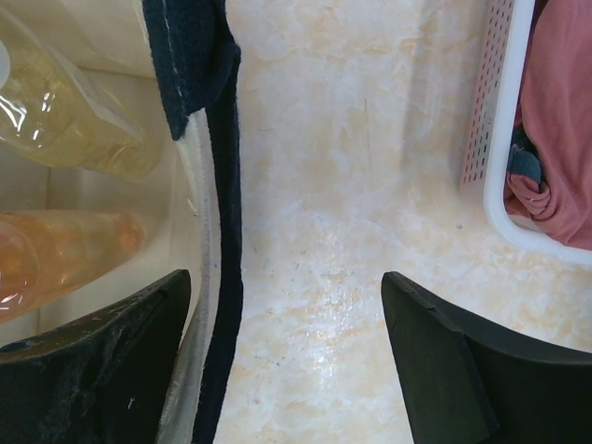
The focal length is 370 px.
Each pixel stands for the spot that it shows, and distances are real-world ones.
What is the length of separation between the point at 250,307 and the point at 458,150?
25.0cm

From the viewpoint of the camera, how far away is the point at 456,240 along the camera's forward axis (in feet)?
1.181

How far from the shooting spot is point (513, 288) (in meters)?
0.370

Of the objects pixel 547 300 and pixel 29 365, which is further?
pixel 547 300

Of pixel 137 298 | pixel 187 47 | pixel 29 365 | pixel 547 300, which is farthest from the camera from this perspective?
pixel 547 300

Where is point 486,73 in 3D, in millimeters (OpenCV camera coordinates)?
(167, -130, 320)

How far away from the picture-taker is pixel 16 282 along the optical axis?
0.513 ft

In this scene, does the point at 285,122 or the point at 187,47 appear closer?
the point at 187,47

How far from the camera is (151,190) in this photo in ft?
1.055

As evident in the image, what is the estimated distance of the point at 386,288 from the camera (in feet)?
0.472

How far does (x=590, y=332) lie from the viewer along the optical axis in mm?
384

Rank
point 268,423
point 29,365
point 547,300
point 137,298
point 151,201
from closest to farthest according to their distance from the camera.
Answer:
1. point 29,365
2. point 137,298
3. point 151,201
4. point 268,423
5. point 547,300

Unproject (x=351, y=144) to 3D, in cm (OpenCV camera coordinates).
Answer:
(5.1, -7.2, 34.3)

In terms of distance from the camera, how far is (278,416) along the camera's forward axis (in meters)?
0.346

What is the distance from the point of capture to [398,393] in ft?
1.181

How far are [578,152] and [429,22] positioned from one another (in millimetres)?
182

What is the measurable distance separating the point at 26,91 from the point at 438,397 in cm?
20.6

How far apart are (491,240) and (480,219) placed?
2.5 centimetres

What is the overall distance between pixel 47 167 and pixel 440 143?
1.157ft

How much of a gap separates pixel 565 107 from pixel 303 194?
0.682 ft

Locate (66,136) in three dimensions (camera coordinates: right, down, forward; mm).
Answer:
(-119, -44, 189)

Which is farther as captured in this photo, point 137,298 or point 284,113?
point 284,113

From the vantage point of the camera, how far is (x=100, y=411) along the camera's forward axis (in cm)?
7.8
